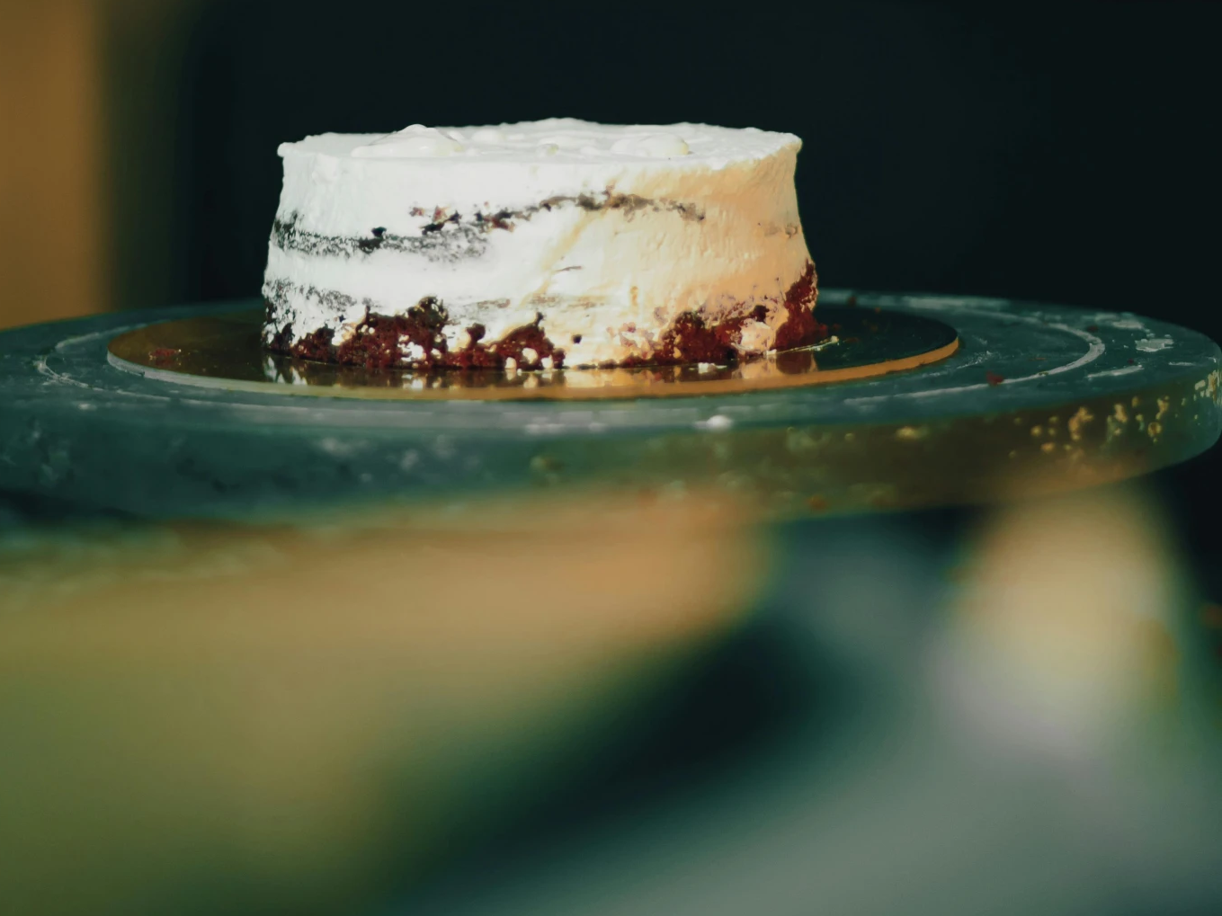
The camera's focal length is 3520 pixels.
Relative to the camera, the spot at pixel x=165, y=549 sits at a depth of 1.07 m.
Seen from the camera, the cake @ x=539, y=248 lies at a depth of 0.87 m.
Comparing the spot at pixel x=1132, y=99 and the spot at pixel x=438, y=511, the smaller distance from the camera belongs to the spot at pixel x=438, y=511.
The image puts the spot at pixel x=64, y=83 at a depth of 1.34 m.
